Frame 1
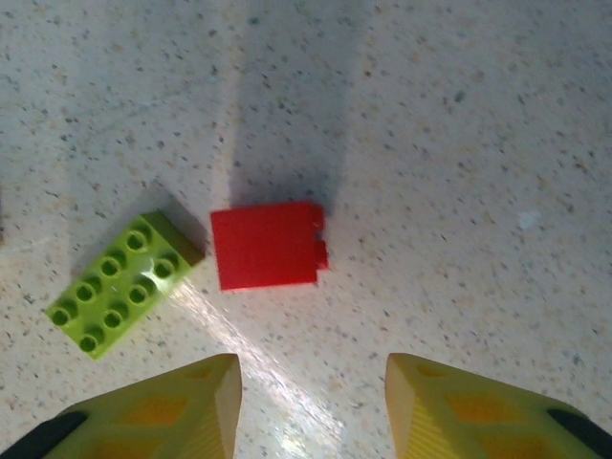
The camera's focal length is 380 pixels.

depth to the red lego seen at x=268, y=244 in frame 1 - 14.2 centimeters
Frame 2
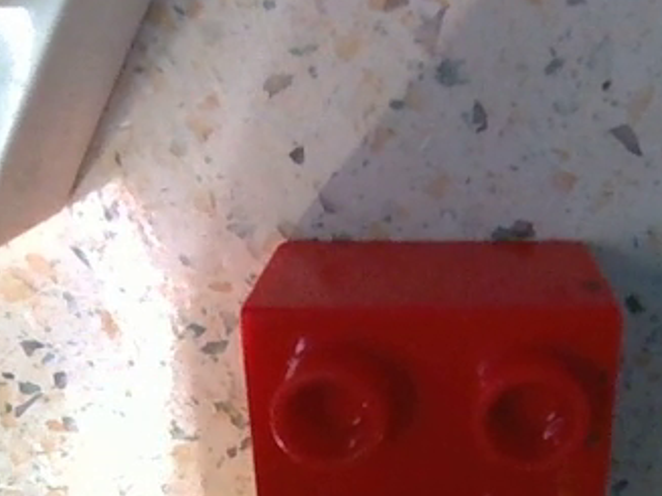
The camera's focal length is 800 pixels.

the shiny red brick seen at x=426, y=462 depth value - 6.7 centimeters
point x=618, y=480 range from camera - 8.7 centimeters
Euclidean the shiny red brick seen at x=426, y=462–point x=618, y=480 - 3.3 centimeters
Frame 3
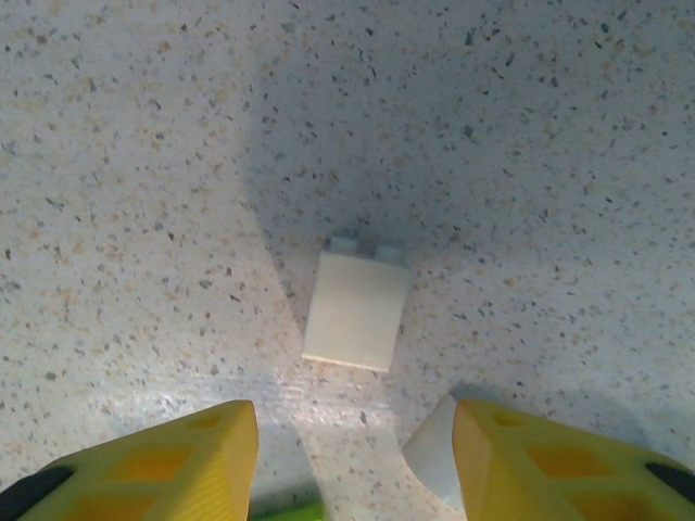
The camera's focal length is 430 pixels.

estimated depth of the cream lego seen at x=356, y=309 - 14.5 centimeters
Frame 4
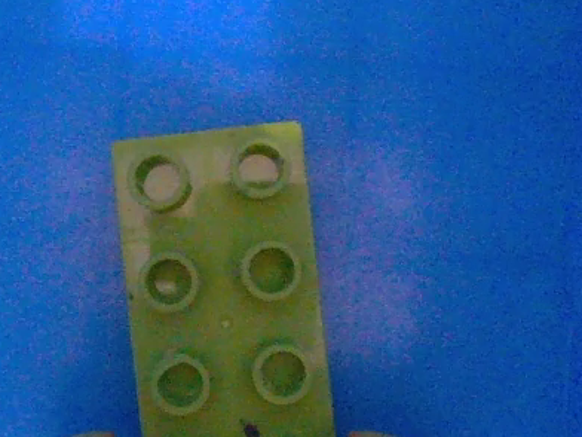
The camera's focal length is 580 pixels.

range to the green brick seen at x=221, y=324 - 8.6 centimeters
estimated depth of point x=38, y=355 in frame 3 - 16.0 centimeters
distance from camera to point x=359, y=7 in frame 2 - 7.5 centimeters
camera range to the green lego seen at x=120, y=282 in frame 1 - 15.8 centimeters
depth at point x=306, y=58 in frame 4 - 10.4 centimeters
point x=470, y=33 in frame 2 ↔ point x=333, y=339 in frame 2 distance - 3.2 centimeters
